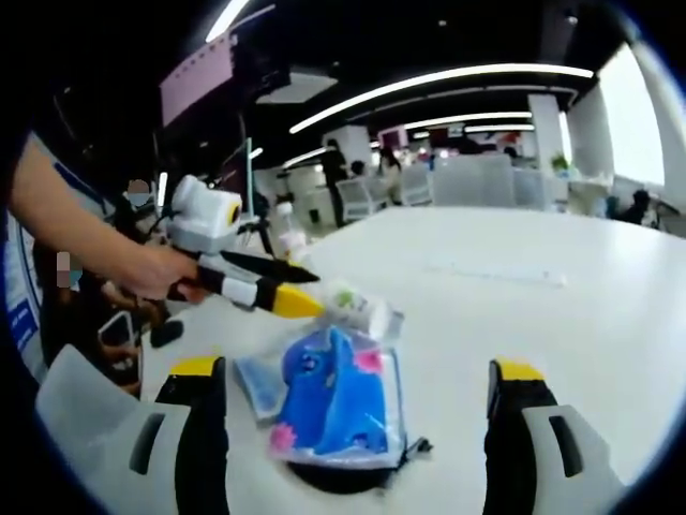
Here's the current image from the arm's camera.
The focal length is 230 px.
**Question:** Out of the surface at x=324, y=443 and the surface at x=416, y=330, which one is the farther away? Answer in a sentence.
**Answer:** Of the surface at x=324, y=443 and the surface at x=416, y=330, the more distant from the viewpoint is the surface at x=416, y=330.

**Question:** What depth does the camera see the surface at x=405, y=453 at? Answer in a sentence.
**Answer:** From where the picture was taken, the surface at x=405, y=453 is about 12.8cm away.

**Question:** Estimate the distance from the camera to the surface at x=450, y=187. Answer in a sentence.
**Answer:** Along the camera's viewing axis, the surface at x=450, y=187 is 110.5cm out.

**Question:** In the actual world, the surface at x=416, y=330 is how far from the surface at x=359, y=405? Answer in a sentence.
**Answer:** Going straight from the surface at x=416, y=330 to the surface at x=359, y=405 covers 15.3cm.

**Question:** What's the camera depth reading for the surface at x=359, y=405? Answer in a sentence.
**Answer:** The z-distance from the camera to the surface at x=359, y=405 is 15.4cm.

